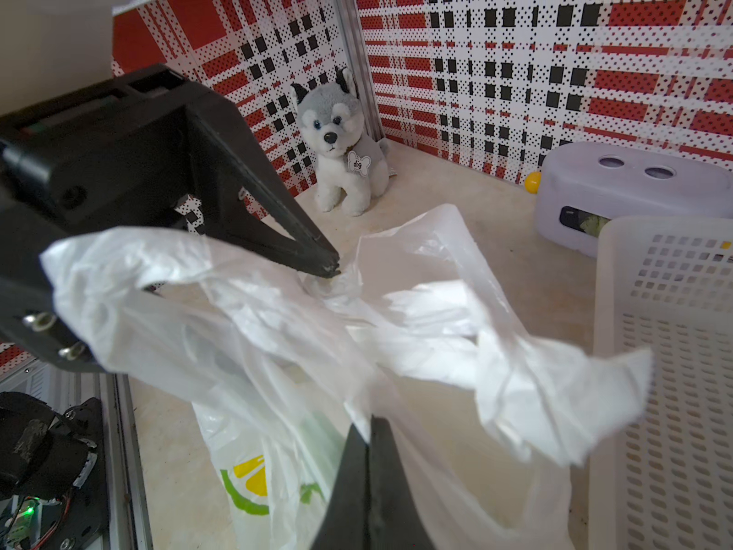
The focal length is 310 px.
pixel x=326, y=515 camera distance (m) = 0.062
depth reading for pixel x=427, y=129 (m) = 0.707
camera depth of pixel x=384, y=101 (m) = 0.756
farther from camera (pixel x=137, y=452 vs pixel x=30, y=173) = pixel x=137, y=452
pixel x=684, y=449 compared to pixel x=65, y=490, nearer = pixel x=684, y=449
